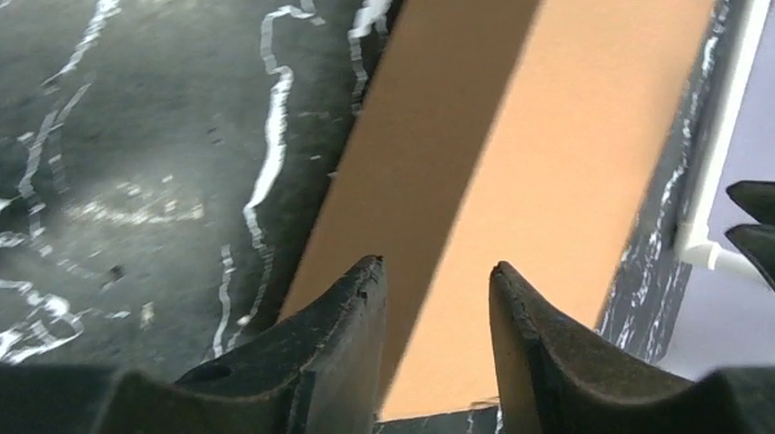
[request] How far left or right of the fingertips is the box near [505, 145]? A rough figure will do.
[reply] 24 millimetres to the right
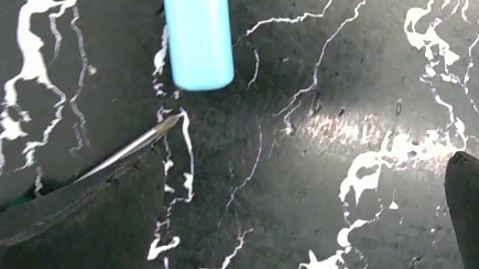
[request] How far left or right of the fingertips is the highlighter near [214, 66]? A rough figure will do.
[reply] 35 millimetres to the left
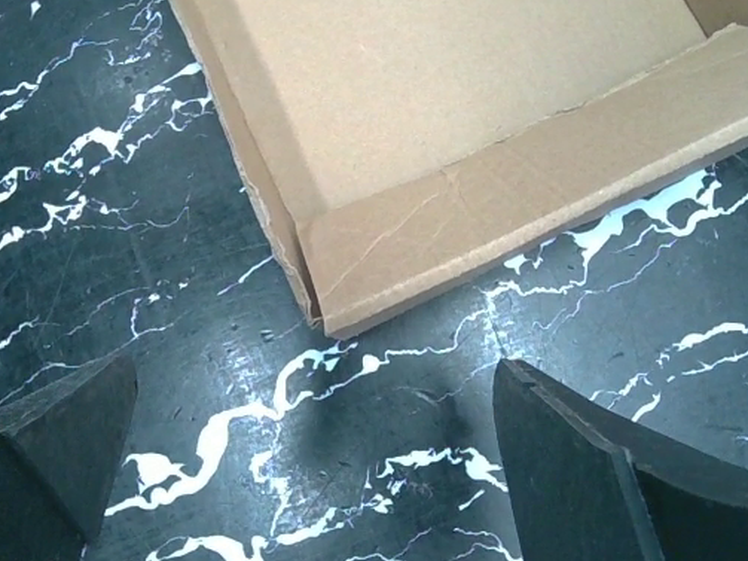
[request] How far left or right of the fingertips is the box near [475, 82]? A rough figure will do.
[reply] 63 millimetres to the right
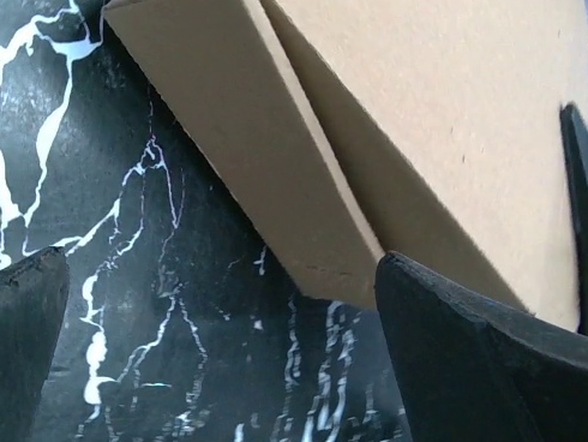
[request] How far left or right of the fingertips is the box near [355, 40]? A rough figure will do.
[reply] 43 millimetres to the right
